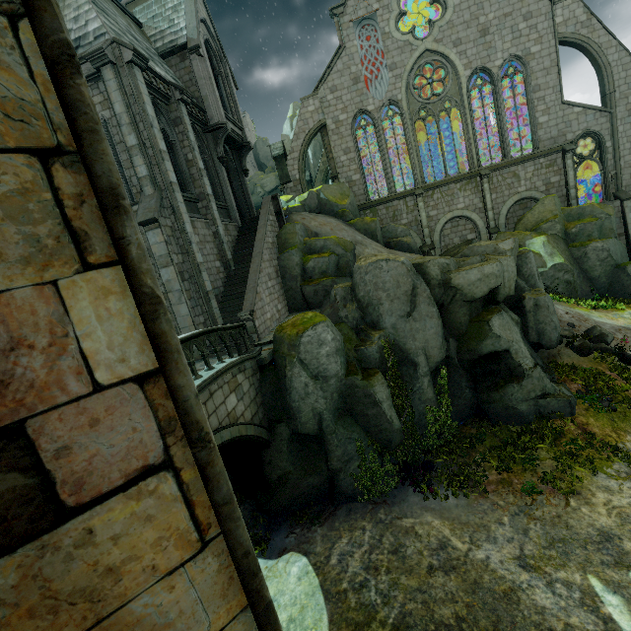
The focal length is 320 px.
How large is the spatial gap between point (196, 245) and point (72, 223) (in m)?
13.6

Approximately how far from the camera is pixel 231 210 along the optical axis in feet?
64.6

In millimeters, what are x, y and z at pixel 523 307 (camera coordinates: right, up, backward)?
(10021, 405, -15234)

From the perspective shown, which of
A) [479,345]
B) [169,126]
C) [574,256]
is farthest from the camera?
[574,256]

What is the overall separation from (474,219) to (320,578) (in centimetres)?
2541

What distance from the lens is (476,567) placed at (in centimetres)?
848

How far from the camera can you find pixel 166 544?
143 centimetres

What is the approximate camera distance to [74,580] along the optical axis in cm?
124

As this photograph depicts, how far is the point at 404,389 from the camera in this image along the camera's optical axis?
41.8ft

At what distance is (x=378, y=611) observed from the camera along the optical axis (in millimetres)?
7875

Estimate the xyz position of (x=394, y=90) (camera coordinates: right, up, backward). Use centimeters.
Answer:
(613, 1739, -2436)

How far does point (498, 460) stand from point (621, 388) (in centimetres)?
572

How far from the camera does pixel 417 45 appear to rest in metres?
23.4

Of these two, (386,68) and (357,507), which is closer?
(357,507)

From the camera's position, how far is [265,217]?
18078 mm

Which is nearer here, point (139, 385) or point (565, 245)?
point (139, 385)

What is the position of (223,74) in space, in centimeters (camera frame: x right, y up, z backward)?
(-612, 1600, -2094)

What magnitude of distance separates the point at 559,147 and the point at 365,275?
70.3 feet

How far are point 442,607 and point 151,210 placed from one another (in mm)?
15470

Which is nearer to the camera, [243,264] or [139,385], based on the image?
[139,385]

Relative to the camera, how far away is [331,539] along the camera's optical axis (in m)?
10.5

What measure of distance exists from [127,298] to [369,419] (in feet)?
37.5

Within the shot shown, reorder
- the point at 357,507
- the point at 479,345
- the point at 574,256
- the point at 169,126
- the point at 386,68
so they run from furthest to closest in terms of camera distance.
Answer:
the point at 386,68 → the point at 574,256 → the point at 169,126 → the point at 479,345 → the point at 357,507
